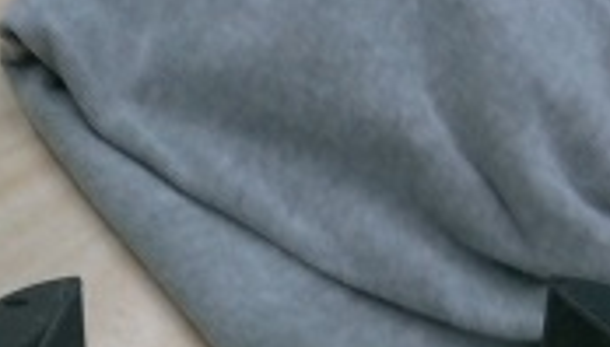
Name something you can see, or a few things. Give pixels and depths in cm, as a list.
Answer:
- garment (492,78): 15.9 cm

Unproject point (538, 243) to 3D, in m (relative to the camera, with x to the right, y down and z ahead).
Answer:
(0.045, 0.014, 0.152)

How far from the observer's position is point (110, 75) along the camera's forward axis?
0.168 meters

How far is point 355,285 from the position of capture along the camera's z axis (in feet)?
0.511

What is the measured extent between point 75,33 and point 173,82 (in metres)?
0.024

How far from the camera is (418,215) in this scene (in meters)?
0.159

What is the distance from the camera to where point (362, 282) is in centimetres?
15.6

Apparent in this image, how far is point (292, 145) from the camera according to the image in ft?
0.534

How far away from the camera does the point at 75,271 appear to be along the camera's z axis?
151 mm

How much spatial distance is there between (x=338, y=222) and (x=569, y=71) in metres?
0.056

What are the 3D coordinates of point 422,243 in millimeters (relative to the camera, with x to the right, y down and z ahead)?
(24, 15, 158)

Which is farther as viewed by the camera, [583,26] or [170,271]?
[583,26]

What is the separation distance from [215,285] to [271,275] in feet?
0.039

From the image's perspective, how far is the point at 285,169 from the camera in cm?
16.3

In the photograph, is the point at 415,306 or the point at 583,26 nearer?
the point at 415,306

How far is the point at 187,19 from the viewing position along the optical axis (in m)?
0.169

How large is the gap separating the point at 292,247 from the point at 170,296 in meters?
0.027
